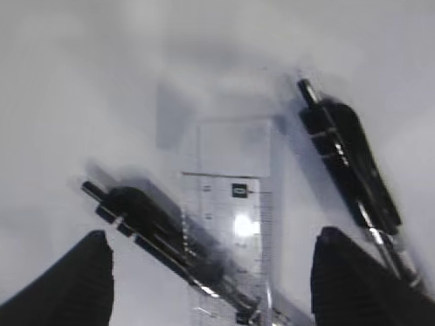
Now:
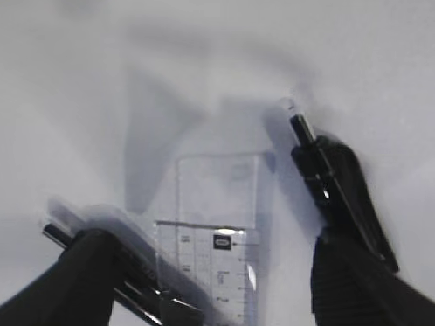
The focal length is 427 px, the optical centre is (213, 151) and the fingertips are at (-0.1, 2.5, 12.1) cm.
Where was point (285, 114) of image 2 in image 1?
[292, 79]
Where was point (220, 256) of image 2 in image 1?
[238, 204]
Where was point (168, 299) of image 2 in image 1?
[192, 250]
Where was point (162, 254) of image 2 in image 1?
[186, 203]
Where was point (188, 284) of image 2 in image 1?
[210, 231]
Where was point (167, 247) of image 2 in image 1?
[191, 197]
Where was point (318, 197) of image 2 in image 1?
[323, 152]
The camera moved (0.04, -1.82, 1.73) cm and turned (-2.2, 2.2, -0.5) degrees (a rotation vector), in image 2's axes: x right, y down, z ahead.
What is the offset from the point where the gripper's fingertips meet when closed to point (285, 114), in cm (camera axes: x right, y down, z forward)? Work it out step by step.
Same point in image 1: (292, 79)
Lens distortion: small
With the camera's turn undone = (292, 79) rotated by (2.2, -2.2, 0.5) degrees = (276, 63)
Shift in y = 63 - 114 = -51 px
Pixels from centre = 63 - 151 = -88 px
Depth = (focal length * move down - pixels from centre * move ahead) / shift = (427 * (-1.82) - (-88) * 1.73) / (-51) = (-777.14 - (-152.24)) / (-51) = -624.9 / (-51) = 12.3 cm
Right of the camera = (x - centre x) * depth / focal length = (285 - 213) * 12.3 / 427 = 2.1 cm
Down from the camera = (y - centre y) * depth / focal length = (114 - 151) * 12.3 / 427 = -1.1 cm
From the fingertips = (right, down, depth) - fingertips = (2.1, -1.1, 12.3) - (-0.1, 2.5, 12.1) = (2.2, -3.6, 0.2) cm
Would the fingertips close on that exact spot? no
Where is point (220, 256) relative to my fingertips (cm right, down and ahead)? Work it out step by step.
Same point in image 1: (238, 204)
Lens distortion: small
With the camera's turn undone = (238, 204) rotated by (2.2, -2.2, 0.5) degrees = (221, 187)
Shift in y = 187 - 256 = -69 px
Pixels from centre = 187 - 151 = 36 px
Depth = (focal length * move down - pixels from centre * move ahead) / shift = (427 * (-1.82) - 36 * 1.73) / (-69) = (-777.14 - 62.28) / (-69) = -839.42 / (-69) = 12.2 cm
Right of the camera = (x - centre x) * depth / focal length = (220 - 213) * 12.2 / 427 = 0.2 cm
Down from the camera = (y - centre y) * depth / focal length = (256 - 151) * 12.2 / 427 = 3.0 cm
From the fingertips = (right, down, depth) - fingertips = (0.2, 3.0, 12.2) - (-0.1, 2.5, 12.1) = (0.3, 0.5, 0.1) cm
Would the fingertips close on that exact spot? yes
